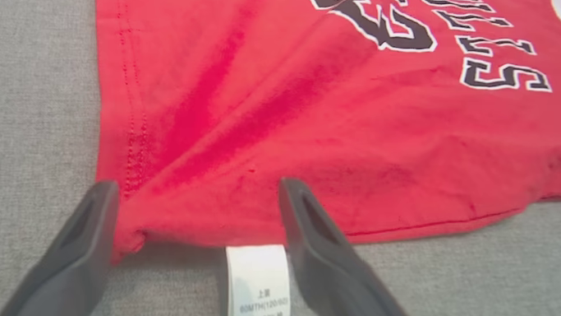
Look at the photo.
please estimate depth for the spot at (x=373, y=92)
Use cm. Somewhere near 21.8 centimeters.
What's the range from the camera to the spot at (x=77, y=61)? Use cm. Its depth is about 18.3 centimeters.
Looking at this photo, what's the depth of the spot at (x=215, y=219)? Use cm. It's roughly 13.5 centimeters from the lens.
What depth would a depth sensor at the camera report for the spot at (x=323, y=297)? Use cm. 8.1 centimeters from the camera.
